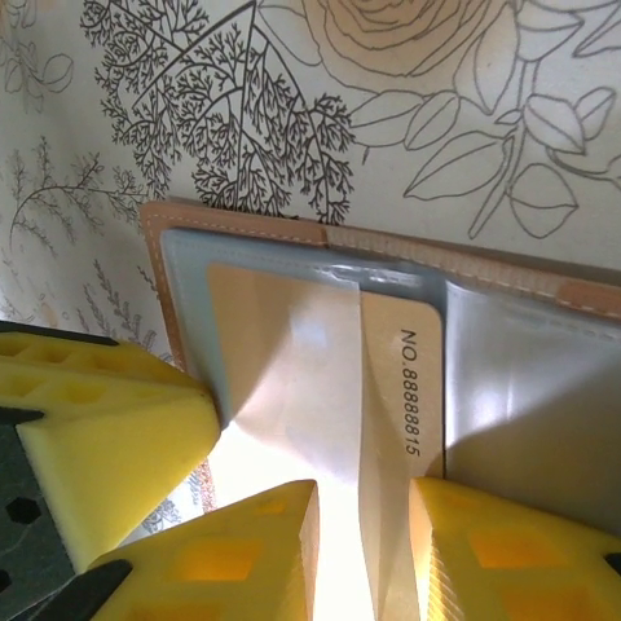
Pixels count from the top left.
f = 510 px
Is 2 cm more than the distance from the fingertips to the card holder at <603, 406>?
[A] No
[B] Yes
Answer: [A]
